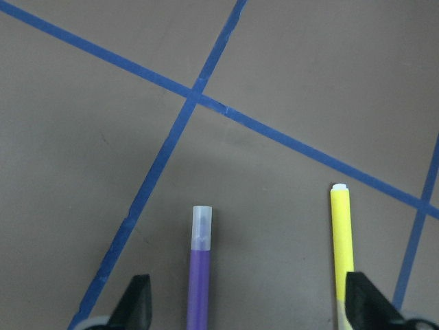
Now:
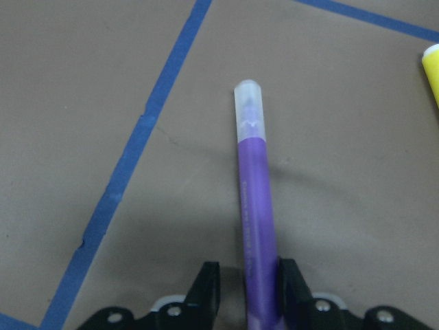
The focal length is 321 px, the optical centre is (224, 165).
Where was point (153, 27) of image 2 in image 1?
[139, 144]
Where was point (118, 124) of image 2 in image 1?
[107, 224]
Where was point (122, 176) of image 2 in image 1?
[108, 264]
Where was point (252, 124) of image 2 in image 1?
[202, 240]
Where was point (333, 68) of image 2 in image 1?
[268, 189]
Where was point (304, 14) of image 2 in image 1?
[255, 142]
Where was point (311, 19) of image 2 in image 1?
[259, 146]
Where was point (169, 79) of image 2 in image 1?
[148, 190]
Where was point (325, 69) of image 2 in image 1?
[262, 189]
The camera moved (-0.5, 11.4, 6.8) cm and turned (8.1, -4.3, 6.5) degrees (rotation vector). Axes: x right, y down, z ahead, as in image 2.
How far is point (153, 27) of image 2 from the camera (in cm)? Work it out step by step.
In image 1: (139, 144)
Lens distortion: small
Corrected for the turn = (139, 144) rotated by (-8.1, 4.3, -6.5) degrees = (165, 198)
Disparity in y = 198 − 27 = 171 px
Pixels from centre = 198 − 165 = 33 px
Depth = (focal length × move down − pixels from centre × move ahead) ÷ disparity = (321 × 11.4 − 33 × 6.8) ÷ 171 = (3659.4 − 224.4) ÷ 171 = 3435 ÷ 171 = 20.1 cm
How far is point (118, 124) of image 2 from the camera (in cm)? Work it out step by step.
In image 1: (107, 224)
Lens distortion: small
Corrected for the turn = (107, 224) rotated by (-8.1, 4.3, -6.5) degrees = (140, 282)
Disparity in y = 282 − 124 = 158 px
Pixels from centre = 282 − 165 = 117 px
Depth = (focal length × move down − pixels from centre × move ahead) ÷ disparity = (321 × 11.4 − 117 × 6.8) ÷ 158 = (3659.4 − 795.6) ÷ 158 = 2863.8 ÷ 158 = 18.1 cm
